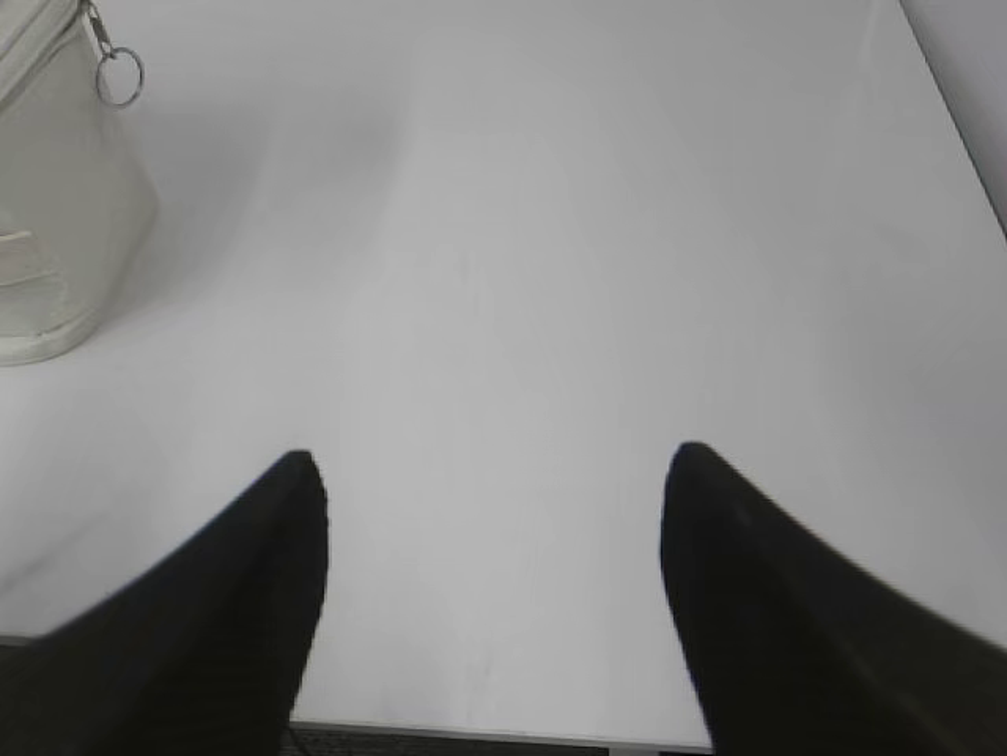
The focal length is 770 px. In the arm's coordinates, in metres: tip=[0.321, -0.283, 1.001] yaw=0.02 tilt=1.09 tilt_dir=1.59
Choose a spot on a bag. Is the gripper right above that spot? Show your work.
Bag: pixel (79, 200)
Where the gripper would land: below the image
Offset right in the image ≈ -0.200 m
Offset up in the image ≈ 0.241 m
Image right, in the arm's axes = (cos(yaw), sin(yaw)) = (cos(0.02), sin(0.02)) = (1.000, 0.020)
Image up, in the arm's axes = (-sin(yaw), cos(yaw)) = (-0.020, 1.000)
Move = offset right * image right + offset up * image up = -0.200 * (1.000, 0.020) + 0.241 * (-0.020, 1.000) = (-0.205, 0.237) m
Target = tip + move = (0.321, -0.283) + (-0.205, 0.237) = (0.116, -0.046) m
Length of the move = sqrt((-0.205)^2 + 0.237^2) = 0.313 m
Lined up (within 0.02 m)? 0.313 >= 0.02, so no
